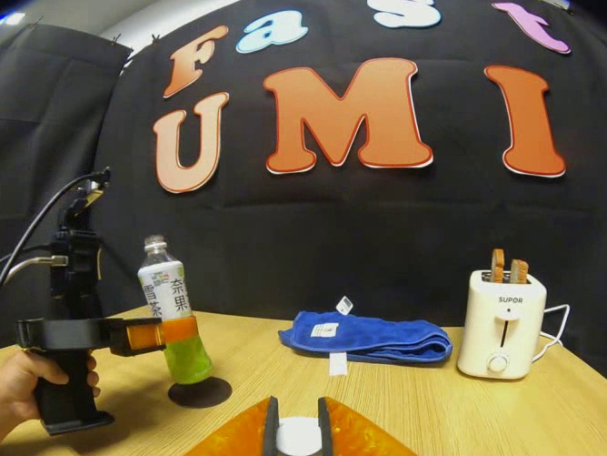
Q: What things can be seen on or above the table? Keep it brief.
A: Bottle, coaster, blue cloth, toaster, bread, hand-held gripper, colourful letters
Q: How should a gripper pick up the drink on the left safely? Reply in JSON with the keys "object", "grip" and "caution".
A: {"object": "plastic bottle", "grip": "hold it around the middle and keep it upright", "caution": "do not squeeze hard, since the plastic can dent"}
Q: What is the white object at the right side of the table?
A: It is a toaster with bread sticking out of the top.
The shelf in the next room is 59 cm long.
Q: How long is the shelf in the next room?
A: The shelf in the next room is 59 cm long.
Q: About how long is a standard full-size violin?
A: A full-size violin is about 60 cm long.
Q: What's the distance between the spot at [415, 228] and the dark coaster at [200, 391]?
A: Approximately 0.506 metres.
